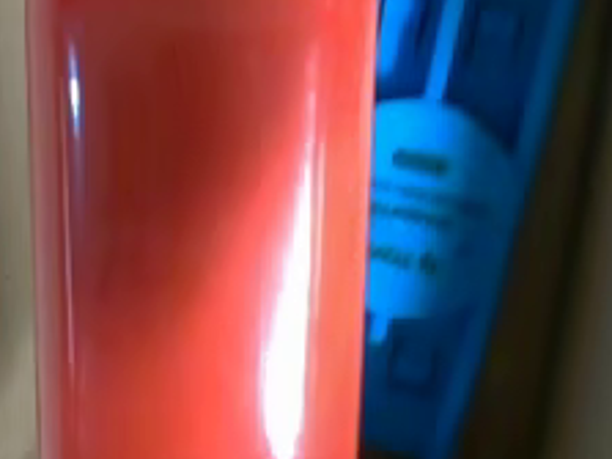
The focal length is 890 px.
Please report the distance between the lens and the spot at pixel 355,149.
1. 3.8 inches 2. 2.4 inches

2.

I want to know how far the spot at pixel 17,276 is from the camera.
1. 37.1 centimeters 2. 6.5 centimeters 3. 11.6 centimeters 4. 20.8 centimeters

4.

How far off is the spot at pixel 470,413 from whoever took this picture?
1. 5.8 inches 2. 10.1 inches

2.

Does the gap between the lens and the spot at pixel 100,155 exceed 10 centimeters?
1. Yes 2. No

2.

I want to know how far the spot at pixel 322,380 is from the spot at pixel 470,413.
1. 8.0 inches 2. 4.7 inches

1.

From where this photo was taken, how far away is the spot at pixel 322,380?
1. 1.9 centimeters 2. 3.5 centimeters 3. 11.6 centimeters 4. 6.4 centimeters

4.

